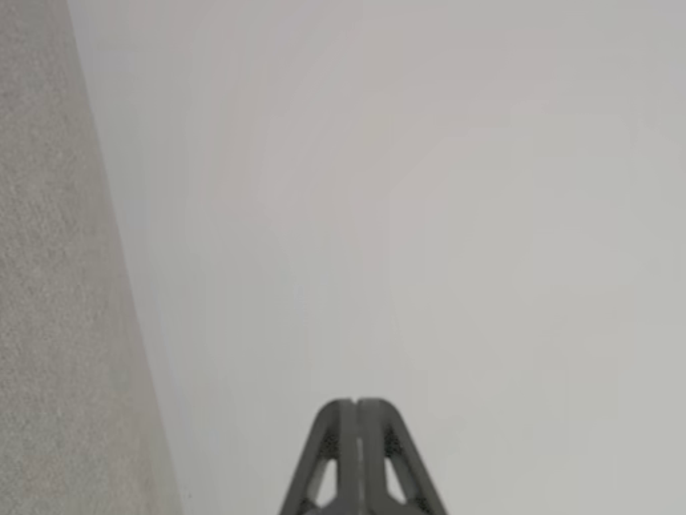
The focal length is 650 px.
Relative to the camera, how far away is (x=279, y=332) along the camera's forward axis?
644mm

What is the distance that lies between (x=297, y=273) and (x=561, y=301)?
0.246 meters

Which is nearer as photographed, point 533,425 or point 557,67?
point 557,67

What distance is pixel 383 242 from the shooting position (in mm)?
591

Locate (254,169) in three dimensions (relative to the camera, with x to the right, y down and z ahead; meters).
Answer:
(-0.074, -0.074, 0.570)

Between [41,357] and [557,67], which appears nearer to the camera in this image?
[41,357]

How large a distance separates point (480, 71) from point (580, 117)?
8.8cm

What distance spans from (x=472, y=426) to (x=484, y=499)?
0.355 feet

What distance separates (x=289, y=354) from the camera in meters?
0.655

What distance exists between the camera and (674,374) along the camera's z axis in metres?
0.614

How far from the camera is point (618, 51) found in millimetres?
494

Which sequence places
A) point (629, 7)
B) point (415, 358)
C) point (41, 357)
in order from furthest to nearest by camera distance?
point (415, 358) → point (629, 7) → point (41, 357)

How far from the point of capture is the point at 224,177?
0.575 meters

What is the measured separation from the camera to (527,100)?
0.521 m

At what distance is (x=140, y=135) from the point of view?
560 millimetres

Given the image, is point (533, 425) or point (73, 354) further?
point (533, 425)

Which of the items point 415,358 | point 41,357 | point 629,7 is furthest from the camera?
point 415,358

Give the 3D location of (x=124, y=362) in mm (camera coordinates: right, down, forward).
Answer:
(-115, 56, 345)

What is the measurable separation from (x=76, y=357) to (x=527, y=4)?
0.394 meters

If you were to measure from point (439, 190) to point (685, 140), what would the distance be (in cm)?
19.7

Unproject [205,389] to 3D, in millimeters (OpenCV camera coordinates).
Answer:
(-143, 138, 682)

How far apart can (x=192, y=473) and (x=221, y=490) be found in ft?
0.145

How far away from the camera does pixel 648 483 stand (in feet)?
2.218
